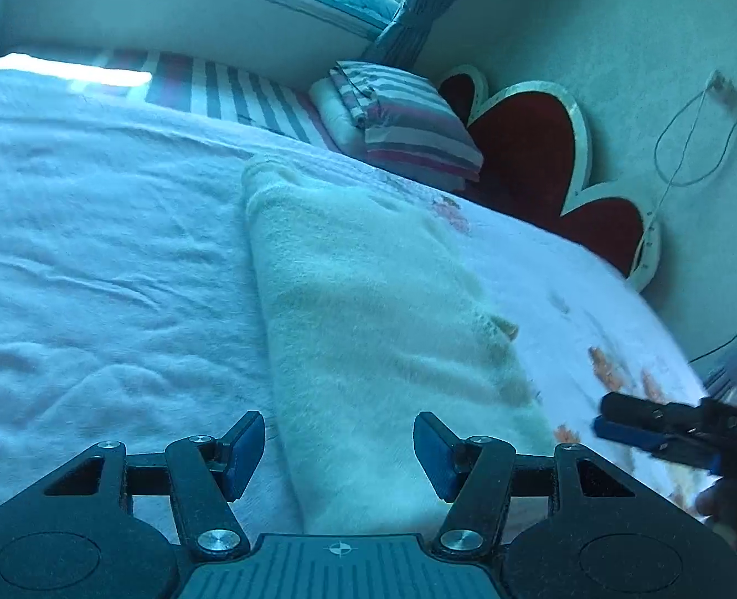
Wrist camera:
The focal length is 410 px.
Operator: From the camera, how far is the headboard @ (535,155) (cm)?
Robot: around 152.2 cm
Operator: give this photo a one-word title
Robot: bedroom
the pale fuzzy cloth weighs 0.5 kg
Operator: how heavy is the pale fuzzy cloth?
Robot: 0.5 kg
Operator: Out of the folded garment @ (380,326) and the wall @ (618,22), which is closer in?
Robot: the folded garment
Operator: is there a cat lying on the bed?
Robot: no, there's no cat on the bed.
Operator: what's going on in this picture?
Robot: a dark gripper is held over a bed with a pale fuzzy cloth laid out on it, with striped bedding and a red headboard behind.
